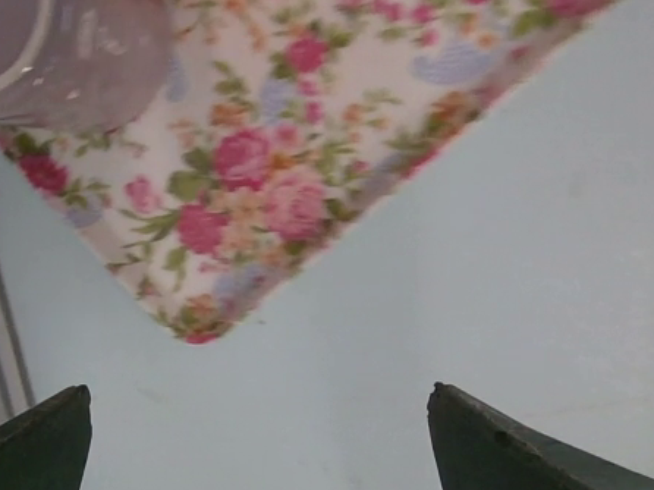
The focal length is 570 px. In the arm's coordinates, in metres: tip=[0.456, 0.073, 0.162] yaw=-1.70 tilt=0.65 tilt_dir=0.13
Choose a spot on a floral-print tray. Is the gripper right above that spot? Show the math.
Floral-print tray: at (316, 87)
Going straight down, the gripper lands at: (319, 292)
Error right in the image: about -0.002 m
Error up in the image: about 0.095 m
Image right, in the arm's axes = (cos(yaw), sin(yaw)) = (cos(-1.70), sin(-1.70)) = (-0.129, -0.992)
Image up, in the arm's axes = (-sin(yaw), cos(yaw)) = (0.992, -0.129)
Move = error right * image right + error up * image up = -0.002 * (-0.129, -0.992) + 0.095 * (0.992, -0.129) = (0.094, -0.010) m
Target = tip + move = (0.456, 0.073) + (0.094, -0.010) = (0.550, 0.063) m
Length of the move = sqrt(0.094^2 + (-0.010)^2) = 0.095 m
Lined up (within 0.02 m)? 0.095 >= 0.02, so no
